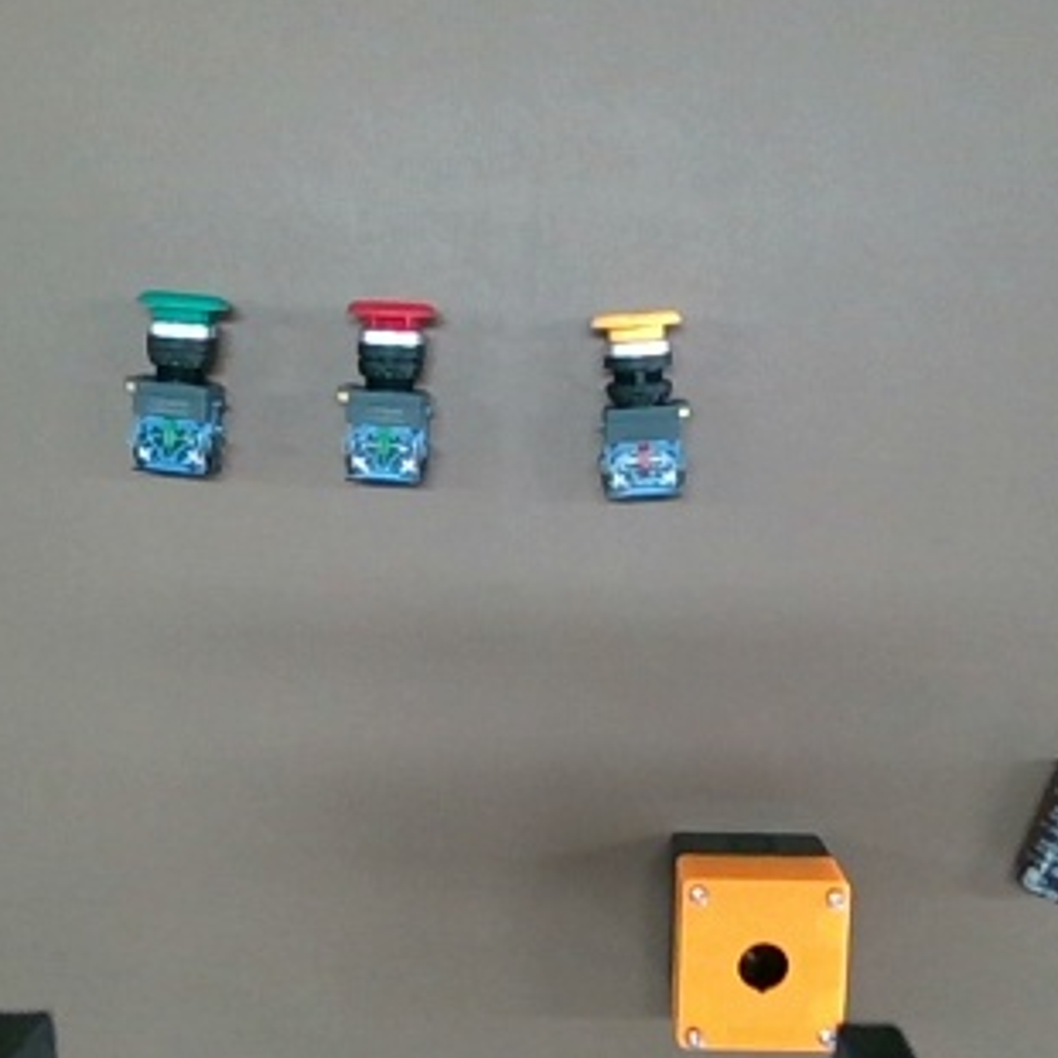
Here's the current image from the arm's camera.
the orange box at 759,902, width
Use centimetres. In reality, the orange box at 759,902 is 7.3 centimetres wide.
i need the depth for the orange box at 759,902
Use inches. The camera sees the orange box at 759,902 at a depth of 22.3 inches.
